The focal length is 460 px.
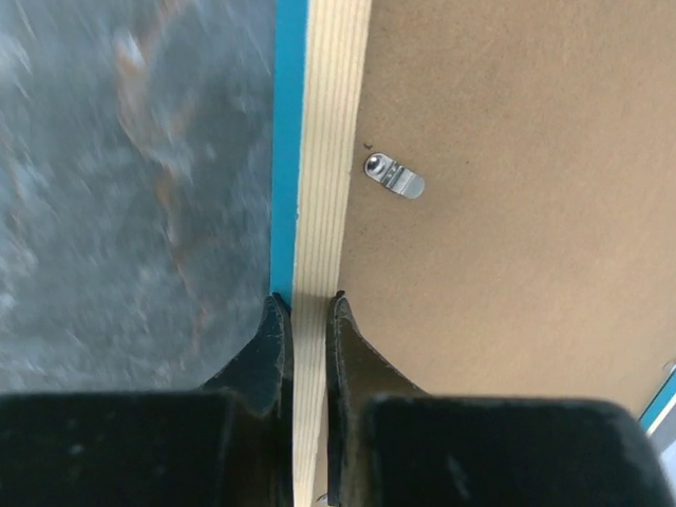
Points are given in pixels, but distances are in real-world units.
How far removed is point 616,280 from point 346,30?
0.21 m

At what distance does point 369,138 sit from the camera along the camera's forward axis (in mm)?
137

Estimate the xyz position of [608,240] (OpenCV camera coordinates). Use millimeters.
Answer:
(128, -6, 221)

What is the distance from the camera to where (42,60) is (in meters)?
0.09

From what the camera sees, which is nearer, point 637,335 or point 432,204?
point 432,204

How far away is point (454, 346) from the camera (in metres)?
0.21

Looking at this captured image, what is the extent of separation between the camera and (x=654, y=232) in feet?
0.77

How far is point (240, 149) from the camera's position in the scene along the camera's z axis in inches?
4.87

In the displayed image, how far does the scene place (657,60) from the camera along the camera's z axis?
0.17m

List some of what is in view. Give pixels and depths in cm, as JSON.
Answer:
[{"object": "wood edging", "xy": [331, 158], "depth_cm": 12.4}]

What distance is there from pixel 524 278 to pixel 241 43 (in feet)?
0.52

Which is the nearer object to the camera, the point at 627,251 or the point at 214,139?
the point at 214,139

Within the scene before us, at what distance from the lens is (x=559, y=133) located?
17.0 cm

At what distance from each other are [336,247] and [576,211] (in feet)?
0.39

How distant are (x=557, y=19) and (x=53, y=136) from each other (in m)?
0.15

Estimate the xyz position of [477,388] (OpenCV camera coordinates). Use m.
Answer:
(0.074, 0.072, 0.246)

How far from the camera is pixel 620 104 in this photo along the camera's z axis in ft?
0.57

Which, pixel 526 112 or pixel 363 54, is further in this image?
pixel 526 112
